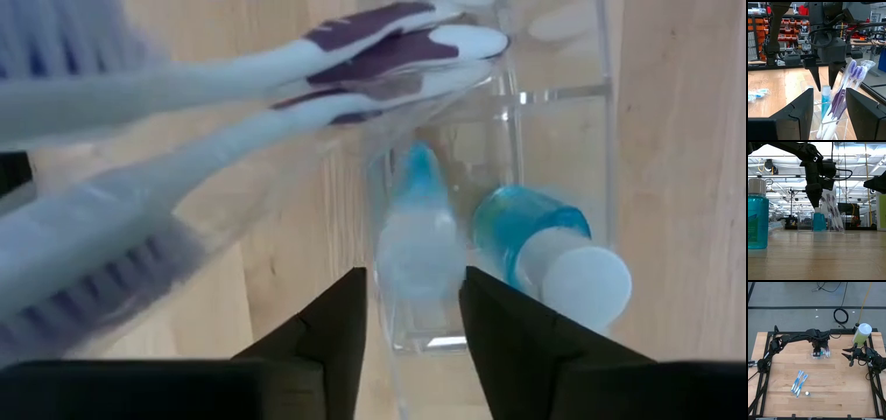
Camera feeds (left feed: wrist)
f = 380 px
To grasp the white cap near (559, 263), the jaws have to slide right.
